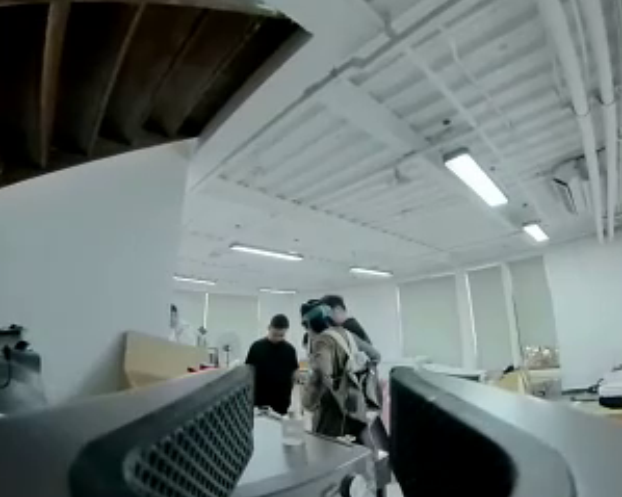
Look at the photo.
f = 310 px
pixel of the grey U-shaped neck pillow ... not in the image
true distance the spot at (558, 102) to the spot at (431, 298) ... 12.9 feet
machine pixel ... (304, 479)
